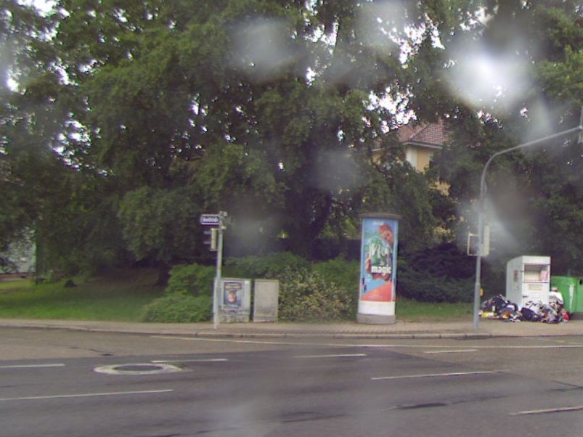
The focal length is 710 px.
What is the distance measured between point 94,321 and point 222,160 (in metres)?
6.21

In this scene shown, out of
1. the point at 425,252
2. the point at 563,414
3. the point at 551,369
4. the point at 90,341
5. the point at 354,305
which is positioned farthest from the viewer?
the point at 425,252

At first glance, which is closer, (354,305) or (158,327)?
(158,327)

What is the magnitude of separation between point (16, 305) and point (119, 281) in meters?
9.27

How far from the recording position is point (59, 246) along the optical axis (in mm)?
36077

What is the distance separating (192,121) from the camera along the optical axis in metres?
30.5

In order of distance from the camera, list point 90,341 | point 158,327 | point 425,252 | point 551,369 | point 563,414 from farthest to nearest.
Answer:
point 425,252
point 158,327
point 90,341
point 551,369
point 563,414

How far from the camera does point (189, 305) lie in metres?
23.7

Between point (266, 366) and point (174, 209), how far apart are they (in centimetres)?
1413

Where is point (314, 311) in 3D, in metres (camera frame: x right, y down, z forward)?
(0.79, 2.89, 23.15)

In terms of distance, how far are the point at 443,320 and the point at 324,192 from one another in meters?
7.68

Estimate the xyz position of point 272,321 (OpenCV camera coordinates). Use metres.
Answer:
(-0.54, 3.04, 22.10)

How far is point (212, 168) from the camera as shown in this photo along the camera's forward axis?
75.1ft

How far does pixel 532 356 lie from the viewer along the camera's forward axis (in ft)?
45.7

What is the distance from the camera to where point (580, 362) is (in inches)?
503

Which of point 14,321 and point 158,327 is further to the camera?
point 14,321

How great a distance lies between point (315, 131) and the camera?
23.0 metres

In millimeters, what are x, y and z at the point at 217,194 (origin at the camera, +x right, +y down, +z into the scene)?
(-2220, -686, 22913)

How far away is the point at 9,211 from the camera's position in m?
29.0

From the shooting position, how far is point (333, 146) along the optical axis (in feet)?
75.3

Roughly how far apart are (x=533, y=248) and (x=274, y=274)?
37.3ft

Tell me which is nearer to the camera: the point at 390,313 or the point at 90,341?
the point at 90,341

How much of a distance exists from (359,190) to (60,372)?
45.8 feet
